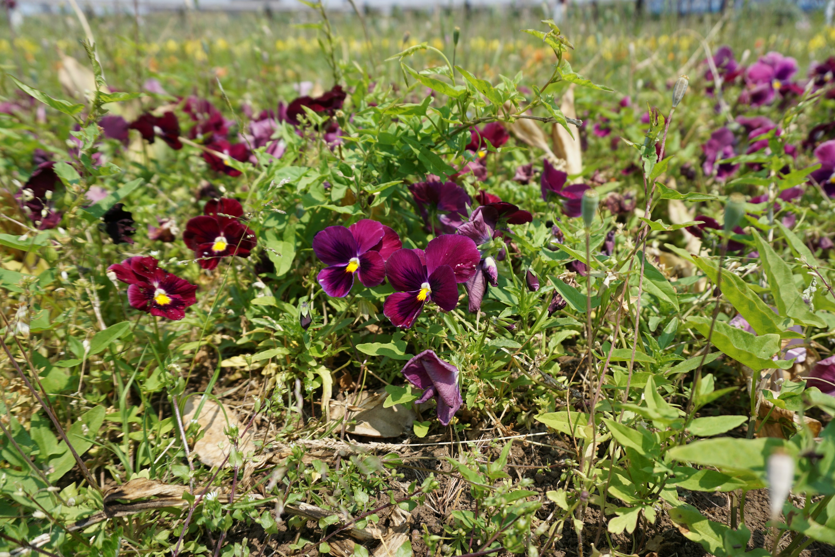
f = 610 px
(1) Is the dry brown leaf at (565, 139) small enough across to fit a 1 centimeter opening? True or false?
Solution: false
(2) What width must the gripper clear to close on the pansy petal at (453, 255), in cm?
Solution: 2.9
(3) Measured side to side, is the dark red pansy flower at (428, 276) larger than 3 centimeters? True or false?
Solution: true
